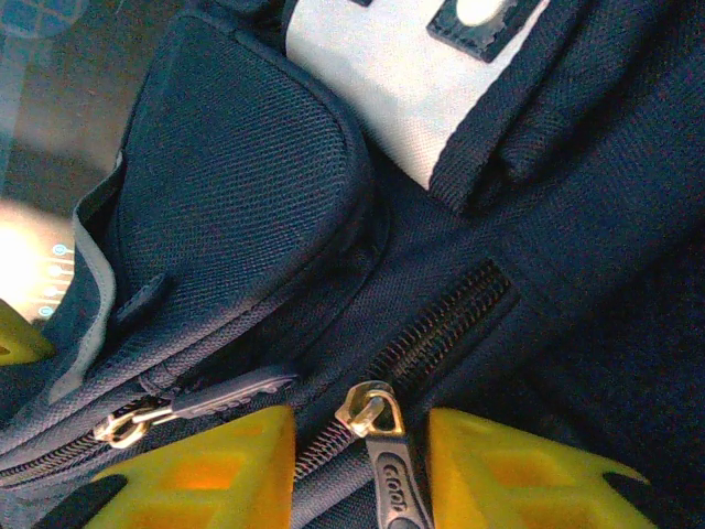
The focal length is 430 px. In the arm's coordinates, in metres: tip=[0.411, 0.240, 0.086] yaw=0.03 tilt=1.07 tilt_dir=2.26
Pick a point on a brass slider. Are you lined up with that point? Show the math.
Brass slider: at (370, 408)
Spot straight below the gripper: (360, 429)
Gap right in the image ≈ 0.011 m
Gap up in the image ≈ 0.005 m
Image right, in the arm's axes = (cos(yaw), sin(yaw)) = (cos(0.03), sin(0.03)) = (1.000, 0.030)
Image up, in the arm's axes = (-sin(yaw), cos(yaw)) = (-0.030, 1.000)
Move = gap right × image right + gap up × image up = 0.011 × (1.000, 0.030) + 0.005 × (-0.030, 1.000) = (0.011, 0.005) m
Goal = tip + move = (0.411, 0.240) + (0.011, 0.005) = (0.422, 0.245) m
Length of the move = √(0.011² + 0.005²) = 0.012 m
Lined up (within 0.02 m)? 0.012 < 0.02, so yes
